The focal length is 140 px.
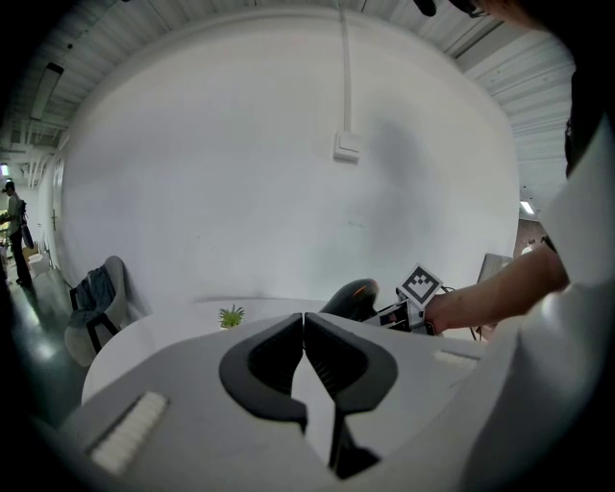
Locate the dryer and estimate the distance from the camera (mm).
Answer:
[352, 298], 296 mm

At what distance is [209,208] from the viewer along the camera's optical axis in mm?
470

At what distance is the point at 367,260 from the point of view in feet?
1.767

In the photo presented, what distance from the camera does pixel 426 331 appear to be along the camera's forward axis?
19.5cm

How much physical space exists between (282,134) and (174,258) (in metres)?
0.667

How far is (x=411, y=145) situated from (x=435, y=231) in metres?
0.389

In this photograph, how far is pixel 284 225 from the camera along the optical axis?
497 millimetres

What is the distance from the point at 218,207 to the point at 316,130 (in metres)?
0.445

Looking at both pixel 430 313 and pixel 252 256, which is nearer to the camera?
pixel 430 313

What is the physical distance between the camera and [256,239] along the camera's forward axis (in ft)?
1.649

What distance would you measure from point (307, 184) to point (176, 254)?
2.015 feet

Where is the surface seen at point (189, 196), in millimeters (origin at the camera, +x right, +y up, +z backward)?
(-450, 188, -455)

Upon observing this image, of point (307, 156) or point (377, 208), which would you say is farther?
point (377, 208)

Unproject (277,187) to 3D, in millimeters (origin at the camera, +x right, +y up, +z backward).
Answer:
(-100, 195, -469)

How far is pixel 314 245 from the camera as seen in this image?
51.6 centimetres

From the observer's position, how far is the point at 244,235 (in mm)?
498

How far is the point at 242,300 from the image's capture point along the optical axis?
0.495 metres

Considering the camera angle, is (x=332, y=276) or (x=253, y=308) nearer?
(x=253, y=308)
